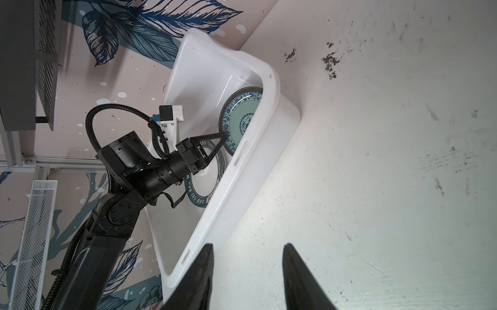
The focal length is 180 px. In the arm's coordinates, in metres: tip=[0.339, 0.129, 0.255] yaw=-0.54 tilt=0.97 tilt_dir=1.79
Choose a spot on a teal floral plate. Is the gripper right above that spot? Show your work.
Teal floral plate: at (239, 109)
Spot straight below the gripper: (359, 208)
Offset right in the picture ≈ -0.187 m
Offset up in the picture ≈ 0.182 m
Picture right, in the arm's axes = (cos(yaw), sin(yaw)) = (cos(-0.54), sin(-0.54)) = (0.858, -0.514)
Picture up, in the arm's axes = (-sin(yaw), cos(yaw)) = (0.514, 0.858)
Move = offset right × picture right + offset up × picture up = -0.187 × (0.858, -0.514) + 0.182 × (0.514, 0.858) = (-0.067, 0.252) m
Target = tip + move = (0.339, 0.129) + (-0.067, 0.252) = (0.272, 0.381) m
Distance to move = √((-0.067)² + 0.252²) = 0.261 m
Lined up (within 0.02 m)? 0.261 ≥ 0.02, so no
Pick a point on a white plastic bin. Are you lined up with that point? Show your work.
White plastic bin: at (213, 70)
Spot straight below the gripper: (359, 208)
Offset right in the picture ≈ -0.276 m
Offset up in the picture ≈ 0.305 m
Picture right, in the arm's axes = (cos(yaw), sin(yaw)) = (cos(-0.54), sin(-0.54)) = (0.858, -0.514)
Picture up, in the arm's axes = (-sin(yaw), cos(yaw)) = (0.514, 0.858)
Move = offset right × picture right + offset up × picture up = -0.276 × (0.858, -0.514) + 0.305 × (0.514, 0.858) = (-0.080, 0.404) m
Target = tip + move = (0.339, 0.129) + (-0.080, 0.404) = (0.259, 0.533) m
Distance to move = √((-0.080)² + 0.404²) = 0.412 m
Lined up (within 0.02 m)? 0.412 ≥ 0.02, so no
